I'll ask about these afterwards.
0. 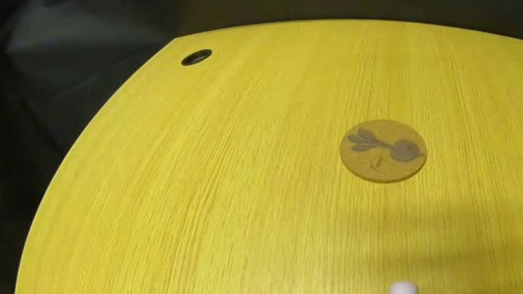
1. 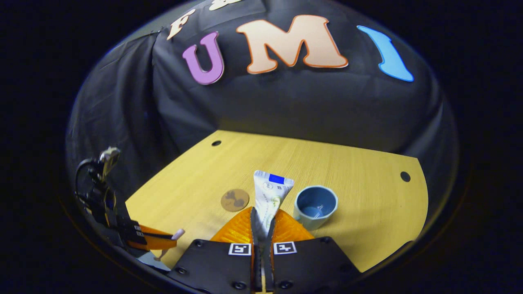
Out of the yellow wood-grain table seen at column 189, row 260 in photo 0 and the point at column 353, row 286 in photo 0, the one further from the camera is the yellow wood-grain table seen at column 189, row 260 in photo 0.
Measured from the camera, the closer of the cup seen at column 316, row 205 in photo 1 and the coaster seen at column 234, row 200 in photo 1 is the cup.
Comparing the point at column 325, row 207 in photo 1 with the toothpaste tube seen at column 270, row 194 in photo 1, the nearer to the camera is the toothpaste tube seen at column 270, row 194 in photo 1.
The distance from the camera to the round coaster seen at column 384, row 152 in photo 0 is 27.4 cm.
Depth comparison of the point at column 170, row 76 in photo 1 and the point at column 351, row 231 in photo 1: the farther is the point at column 170, row 76 in photo 1.
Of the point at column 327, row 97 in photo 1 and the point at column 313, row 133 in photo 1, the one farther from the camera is the point at column 313, row 133 in photo 1.
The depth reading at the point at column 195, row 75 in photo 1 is 44.9 cm.
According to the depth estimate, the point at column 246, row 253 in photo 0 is 23.7 cm from the camera.
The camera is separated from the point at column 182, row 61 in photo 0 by 53.5 cm.
